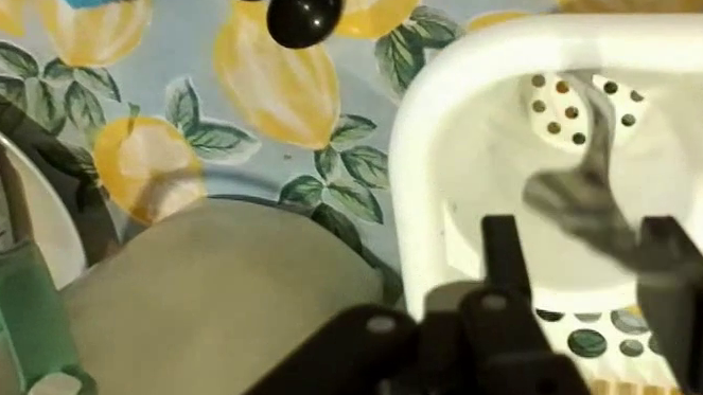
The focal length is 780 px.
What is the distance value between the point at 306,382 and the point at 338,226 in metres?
0.356

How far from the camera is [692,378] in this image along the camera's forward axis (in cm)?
13.3

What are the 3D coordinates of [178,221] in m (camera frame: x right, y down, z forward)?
(-0.095, 0.013, 0.450)

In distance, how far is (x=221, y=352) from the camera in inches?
14.29

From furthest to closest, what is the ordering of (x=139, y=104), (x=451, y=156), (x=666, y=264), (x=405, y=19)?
(x=139, y=104) → (x=405, y=19) → (x=451, y=156) → (x=666, y=264)

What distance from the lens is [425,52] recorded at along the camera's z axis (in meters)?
0.391

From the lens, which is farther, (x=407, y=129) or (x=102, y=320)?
(x=102, y=320)

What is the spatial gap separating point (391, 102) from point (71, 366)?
197mm

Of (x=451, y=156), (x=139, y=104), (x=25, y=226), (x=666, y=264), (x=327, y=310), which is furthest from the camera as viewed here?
(x=25, y=226)

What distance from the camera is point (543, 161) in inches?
13.68

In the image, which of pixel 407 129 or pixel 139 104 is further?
pixel 139 104

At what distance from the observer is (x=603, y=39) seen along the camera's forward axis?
243 mm

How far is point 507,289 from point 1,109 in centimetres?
45.0

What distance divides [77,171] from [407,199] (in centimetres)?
28.6

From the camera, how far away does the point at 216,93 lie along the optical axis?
0.448 meters

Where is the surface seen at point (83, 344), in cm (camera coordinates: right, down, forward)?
(-11.1, 6.2, 34.6)

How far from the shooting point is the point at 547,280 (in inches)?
12.15

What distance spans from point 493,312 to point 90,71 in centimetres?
39.8

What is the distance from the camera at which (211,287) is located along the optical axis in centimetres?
39.4

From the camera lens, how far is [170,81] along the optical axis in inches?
17.88

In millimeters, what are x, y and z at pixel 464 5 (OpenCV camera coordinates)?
(55, -94, 372)

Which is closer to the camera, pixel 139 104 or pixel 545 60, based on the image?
pixel 545 60

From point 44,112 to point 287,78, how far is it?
16.7cm
